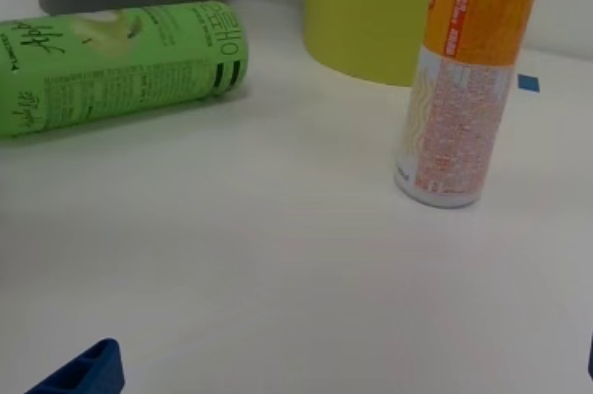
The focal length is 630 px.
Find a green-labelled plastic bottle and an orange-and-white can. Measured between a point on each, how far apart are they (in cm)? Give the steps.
Green-labelled plastic bottle: at (76, 68), depth ≈ 34.8 cm
Orange-and-white can: at (476, 23), depth ≈ 30.5 cm
Gap across the image ≈ 21.3 cm
Depth gap = 34.8 - 30.5 = 4.3 cm
Total distance = √(gap across the image² + depth gap²) = √(21.3² + 4.3²) = 21.7 cm
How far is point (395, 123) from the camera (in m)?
0.45
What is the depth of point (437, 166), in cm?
34.7
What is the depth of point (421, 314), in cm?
28.3
